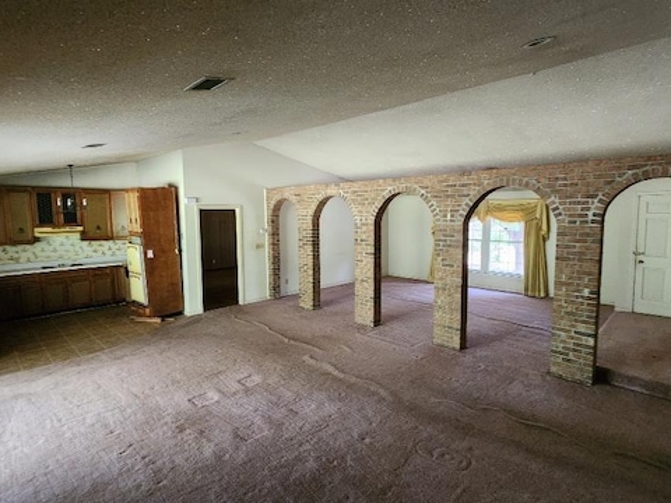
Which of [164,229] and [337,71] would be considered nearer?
[337,71]

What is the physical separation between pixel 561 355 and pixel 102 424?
4.48 m

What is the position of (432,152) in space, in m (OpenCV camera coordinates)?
(1.56, -1.57, 6.18)

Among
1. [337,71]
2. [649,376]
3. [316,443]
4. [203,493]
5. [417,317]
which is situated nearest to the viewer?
[337,71]

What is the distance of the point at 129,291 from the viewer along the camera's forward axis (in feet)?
23.5

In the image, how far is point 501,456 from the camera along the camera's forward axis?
285cm

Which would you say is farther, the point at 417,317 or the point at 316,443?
the point at 417,317

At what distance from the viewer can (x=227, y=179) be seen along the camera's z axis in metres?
7.14

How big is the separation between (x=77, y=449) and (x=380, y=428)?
238 centimetres

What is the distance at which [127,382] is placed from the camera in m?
4.30

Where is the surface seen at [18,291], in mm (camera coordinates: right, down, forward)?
(-5089, 644, 6539)

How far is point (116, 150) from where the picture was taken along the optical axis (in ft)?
15.1

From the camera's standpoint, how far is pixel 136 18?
44.0 inches

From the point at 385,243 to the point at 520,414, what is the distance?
24.4 feet

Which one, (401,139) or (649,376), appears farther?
(401,139)

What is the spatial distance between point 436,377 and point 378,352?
0.95m

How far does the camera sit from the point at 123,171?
7788mm

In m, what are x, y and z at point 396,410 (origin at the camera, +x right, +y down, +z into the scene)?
(0.56, 1.44, 3.55)

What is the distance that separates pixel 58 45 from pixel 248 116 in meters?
1.93

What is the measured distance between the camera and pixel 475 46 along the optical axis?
5.56ft

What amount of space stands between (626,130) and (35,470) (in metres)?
6.35

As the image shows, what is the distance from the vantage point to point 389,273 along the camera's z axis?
35.2ft

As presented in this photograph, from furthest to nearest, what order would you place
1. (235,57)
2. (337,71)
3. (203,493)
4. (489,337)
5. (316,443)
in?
(489,337) > (316,443) > (203,493) > (337,71) > (235,57)
